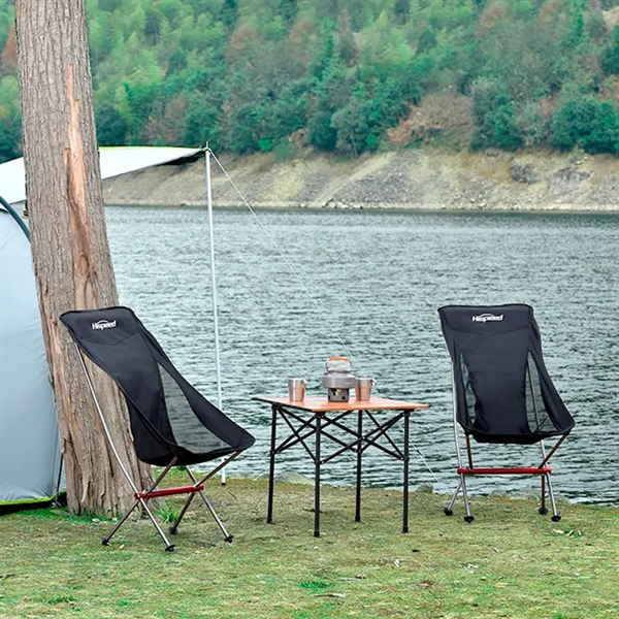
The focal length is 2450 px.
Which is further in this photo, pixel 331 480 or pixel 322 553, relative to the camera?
pixel 331 480

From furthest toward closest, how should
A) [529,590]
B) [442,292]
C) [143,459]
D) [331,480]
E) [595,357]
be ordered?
[442,292]
[595,357]
[331,480]
[143,459]
[529,590]

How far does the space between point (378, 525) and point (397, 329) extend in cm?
3323

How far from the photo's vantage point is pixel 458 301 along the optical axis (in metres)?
55.1

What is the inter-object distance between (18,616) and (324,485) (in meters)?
6.43

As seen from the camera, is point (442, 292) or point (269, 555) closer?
point (269, 555)

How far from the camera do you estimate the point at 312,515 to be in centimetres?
1175

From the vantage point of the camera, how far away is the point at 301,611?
26.4 feet

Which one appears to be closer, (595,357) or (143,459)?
(143,459)

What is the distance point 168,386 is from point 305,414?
13.6 meters

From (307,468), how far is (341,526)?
8.90 m

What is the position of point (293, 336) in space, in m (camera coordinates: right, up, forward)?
(-0.28, -0.47, 42.45)

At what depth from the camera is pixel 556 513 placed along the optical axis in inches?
451

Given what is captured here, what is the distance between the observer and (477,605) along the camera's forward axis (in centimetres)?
827

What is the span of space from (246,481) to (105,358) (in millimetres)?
4741

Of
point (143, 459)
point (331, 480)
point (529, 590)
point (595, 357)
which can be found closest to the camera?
point (529, 590)

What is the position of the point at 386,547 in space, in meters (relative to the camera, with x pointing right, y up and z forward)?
(0.32, -0.98, 10.09)

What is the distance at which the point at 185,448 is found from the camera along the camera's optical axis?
32.7ft

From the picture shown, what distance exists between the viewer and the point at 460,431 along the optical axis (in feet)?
79.2

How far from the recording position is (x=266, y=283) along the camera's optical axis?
63649 millimetres

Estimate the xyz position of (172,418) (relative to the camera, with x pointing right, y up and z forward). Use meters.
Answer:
(-0.58, -0.46, 10.42)

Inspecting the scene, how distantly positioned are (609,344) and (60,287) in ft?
97.1

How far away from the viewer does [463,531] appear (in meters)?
10.9
